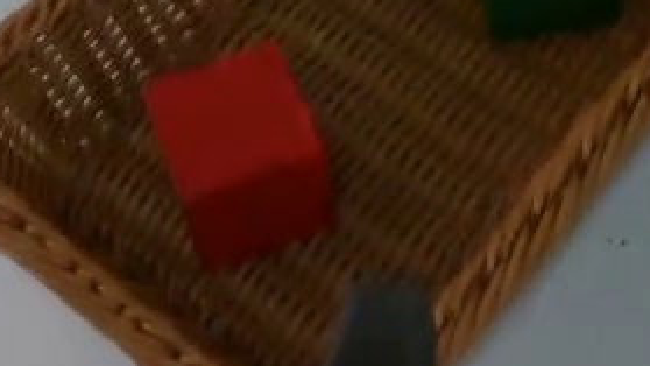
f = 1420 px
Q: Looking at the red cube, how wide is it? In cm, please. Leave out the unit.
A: 4.6
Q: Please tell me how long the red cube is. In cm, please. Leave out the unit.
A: 6.7
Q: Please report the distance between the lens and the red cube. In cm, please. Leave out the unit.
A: 45.7
